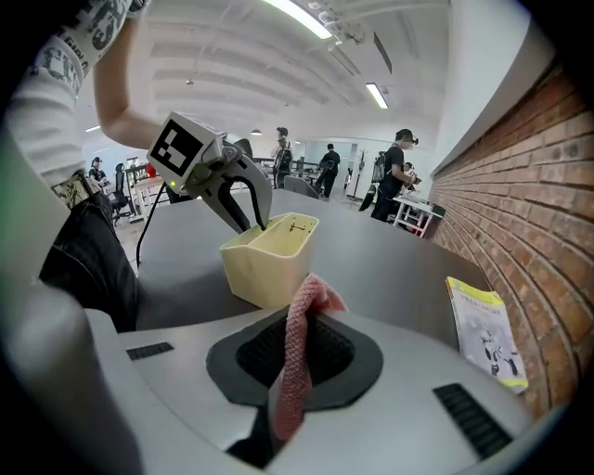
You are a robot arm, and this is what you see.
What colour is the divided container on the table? The container is pale yellow or cream.
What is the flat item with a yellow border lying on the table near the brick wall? A booklet or magazine
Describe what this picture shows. A fisheye view from a gripper holding a pink cloth over a dark table with a cream container, another gripper reaching into it, a booklet by a brick wall, and people working in the background.
Along the viewing direction, how far away is the pink knitted cloth at column 300, row 343, in inches? 3.0 in
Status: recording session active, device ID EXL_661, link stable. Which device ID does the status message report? EXL_661
